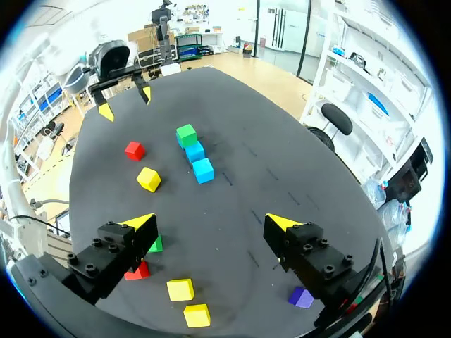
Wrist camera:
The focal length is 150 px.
Prompt: A shout from the camera bounces off each object. Which of the red cube near (x=135, y=151) or the yellow cube near (x=180, y=289) sends its echo back slower?
A) the yellow cube B) the red cube
Response: B) the red cube

Prompt: To stretch a string straight from the camera to one object, which needs the longer string, the red cube near (x=135, y=151) or the yellow cube near (x=180, y=289)?
A) the yellow cube B) the red cube
Response: B) the red cube

Prompt: If the robot turns its camera a little to the left, does the red cube near (x=135, y=151) move toward the middle of the view?
A) no B) yes
Response: B) yes

Prompt: Scanning this photo from top to bottom, which of the yellow cube near (x=180, y=289) or the red cube near (x=135, y=151) do you reach last?
A) the yellow cube B) the red cube
Response: A) the yellow cube

